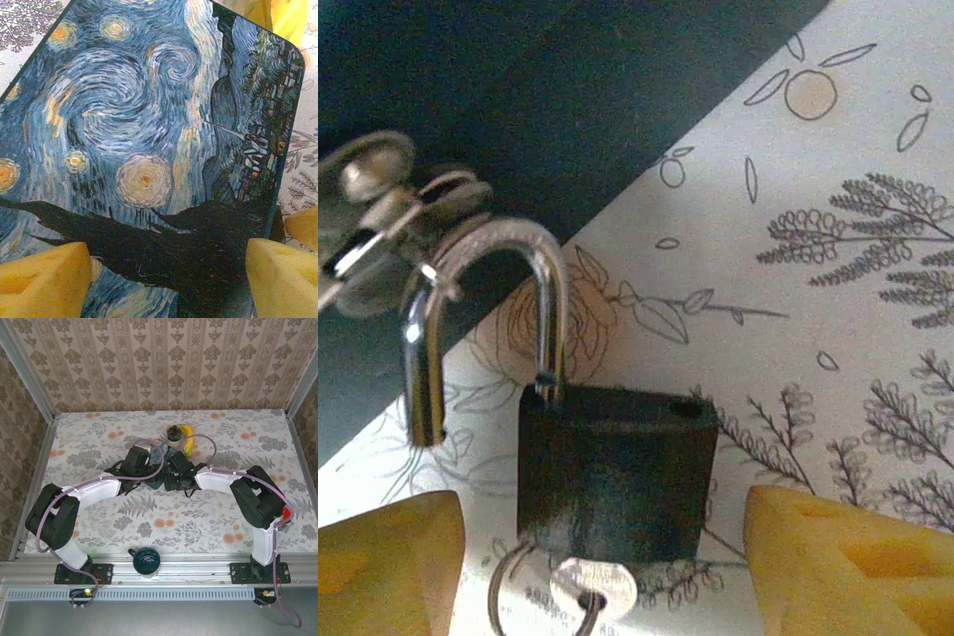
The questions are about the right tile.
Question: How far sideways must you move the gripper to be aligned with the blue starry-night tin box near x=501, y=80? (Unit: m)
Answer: left by 0.012 meters

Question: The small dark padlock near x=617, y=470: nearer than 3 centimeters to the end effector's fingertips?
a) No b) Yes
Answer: b

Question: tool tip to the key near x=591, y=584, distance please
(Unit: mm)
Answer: 16 millimeters

